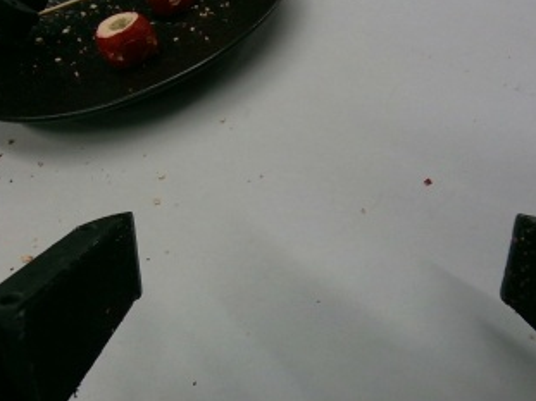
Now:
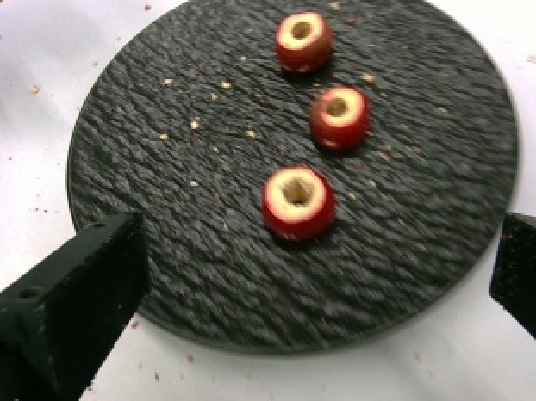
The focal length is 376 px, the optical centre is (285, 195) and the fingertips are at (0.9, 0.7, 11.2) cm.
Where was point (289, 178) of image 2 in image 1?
[115, 18]
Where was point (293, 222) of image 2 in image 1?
[111, 36]
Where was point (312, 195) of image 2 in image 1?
[130, 22]
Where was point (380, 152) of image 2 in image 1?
[201, 14]
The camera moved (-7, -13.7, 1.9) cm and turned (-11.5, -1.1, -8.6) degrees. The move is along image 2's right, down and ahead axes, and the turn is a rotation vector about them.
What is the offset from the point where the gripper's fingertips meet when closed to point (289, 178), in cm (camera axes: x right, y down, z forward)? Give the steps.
Match in image 1: (115, 18)
Lens distortion: small
With the camera's turn undone = (115, 18) rotated by (11.5, 1.1, 8.6) degrees = (139, -111)
Disparity in y = -111 − 178 = -289 px
Pixels from centre = -111 − 195 = -306 px
Depth = (focal length × move down − pixels from centre × move ahead) ÷ disparity = (376 × (-13.7) − (-306) × 1.9) ÷ (-289) = (-5151.2 − (-581.4)) ÷ (-289) = -4569.8 ÷ (-289) = 15.8 cm
Right of the camera = (x − centre x) × depth ÷ focal length = (289 − 285) × 15.8 ÷ 376 = 0.2 cm
Down from the camera = (y − centre y) × depth ÷ focal length = (178 − 195) × 15.8 ÷ 376 = -0.7 cm
From the fingertips = (right, down, depth) − fingertips = (0.2, -0.7, 15.8) − (0.9, 0.7, 11.2) = (-0.7, -1.4, 4.6) cm
Is that point where the fingertips would close? no
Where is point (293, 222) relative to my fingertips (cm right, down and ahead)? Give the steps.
Match in image 1: (111, 36)
Lens distortion: small
With the camera's turn undone = (111, 36) rotated by (11.5, 1.1, 8.6) degrees = (133, -89)
Disparity in y = -89 − 222 = -311 px
Pixels from centre = -89 − 195 = -284 px
Depth = (focal length × move down − pixels from centre × move ahead) ÷ disparity = (376 × (-13.7) − (-284) × 1.9) ÷ (-311) = (-5151.2 − (-539.6)) ÷ (-311) = -4611.6 ÷ (-311) = 14.8 cm
Right of the camera = (x − centre x) × depth ÷ focal length = (293 − 285) × 14.8 ÷ 376 = 0.3 cm
Down from the camera = (y − centre y) × depth ÷ focal length = (222 − 195) × 14.8 ÷ 376 = 1.1 cm
From the fingertips = (right, down, depth) − fingertips = (0.3, 1.1, 14.8) − (0.9, 0.7, 11.2) = (-0.6, 0.4, 3.6) cm
Is that point where the fingertips would close? no
